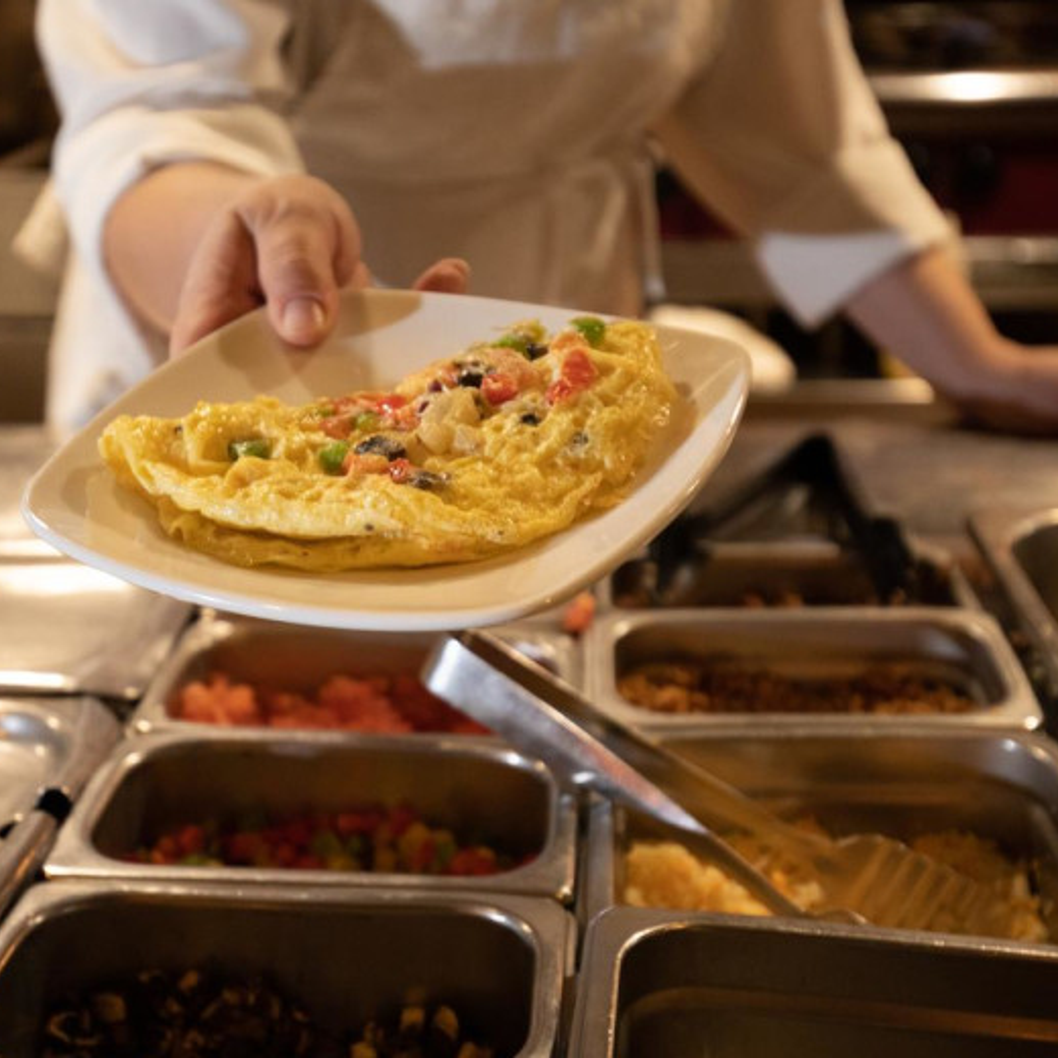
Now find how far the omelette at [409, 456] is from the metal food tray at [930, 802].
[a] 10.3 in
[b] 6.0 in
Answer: a
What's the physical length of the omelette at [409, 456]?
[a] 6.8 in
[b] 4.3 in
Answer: a
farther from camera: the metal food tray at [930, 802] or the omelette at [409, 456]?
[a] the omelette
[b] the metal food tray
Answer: b
